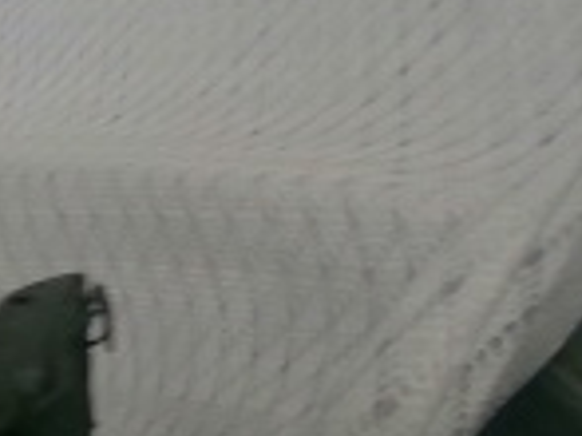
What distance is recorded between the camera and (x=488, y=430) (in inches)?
3.64

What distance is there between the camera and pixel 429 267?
0.103m

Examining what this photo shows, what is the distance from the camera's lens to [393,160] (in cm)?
12.8

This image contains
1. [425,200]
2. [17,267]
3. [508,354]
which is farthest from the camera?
[17,267]

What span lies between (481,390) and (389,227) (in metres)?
0.030

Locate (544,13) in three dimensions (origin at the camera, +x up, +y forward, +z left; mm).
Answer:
(31, 138, -38)

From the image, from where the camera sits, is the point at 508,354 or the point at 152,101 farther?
the point at 152,101

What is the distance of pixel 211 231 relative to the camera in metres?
0.143

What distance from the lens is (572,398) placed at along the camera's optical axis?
0.255ft

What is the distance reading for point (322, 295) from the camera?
0.113 meters

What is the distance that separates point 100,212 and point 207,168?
24 millimetres

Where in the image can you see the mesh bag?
(318, 116)

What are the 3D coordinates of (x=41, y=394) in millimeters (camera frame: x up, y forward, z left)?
(-17, 78, 23)

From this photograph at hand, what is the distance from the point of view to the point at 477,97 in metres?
0.132

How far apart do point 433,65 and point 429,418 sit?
0.072 metres

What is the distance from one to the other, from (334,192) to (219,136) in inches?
1.34

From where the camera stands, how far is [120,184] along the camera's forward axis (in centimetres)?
15.6
